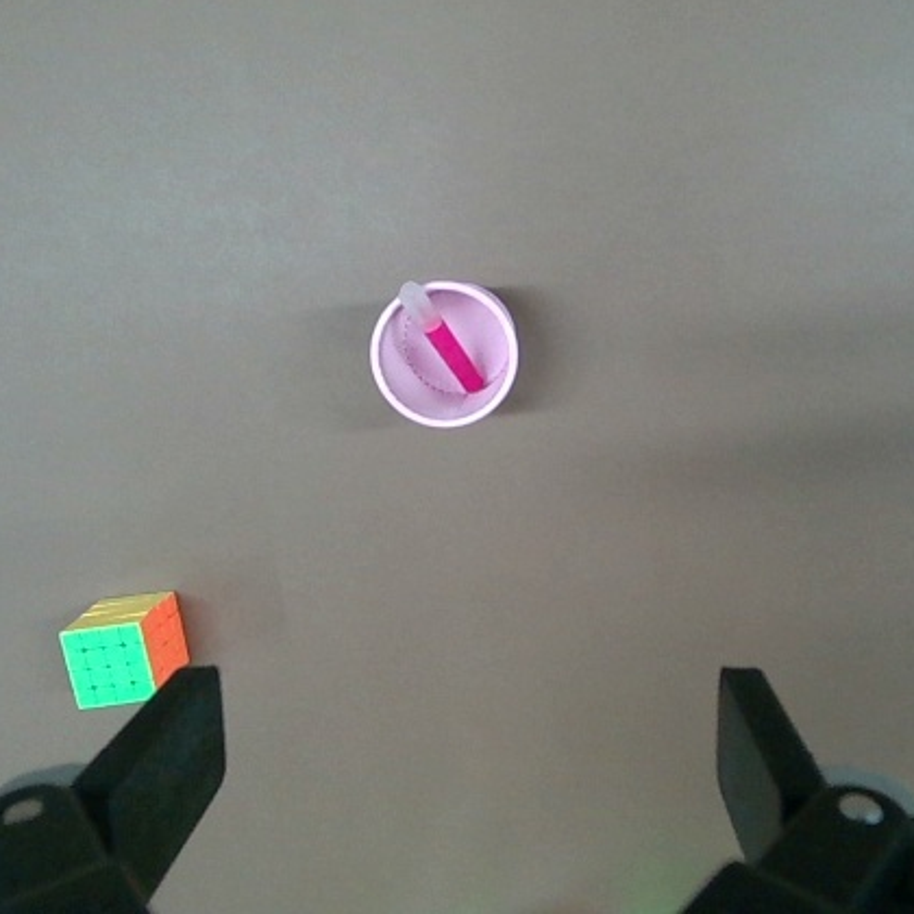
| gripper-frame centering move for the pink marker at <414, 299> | 5.6 centimetres left, 9.3 centimetres up |
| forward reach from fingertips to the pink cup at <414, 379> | 43.5 centimetres |
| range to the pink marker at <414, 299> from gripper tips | 36.5 centimetres |
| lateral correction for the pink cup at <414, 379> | left |
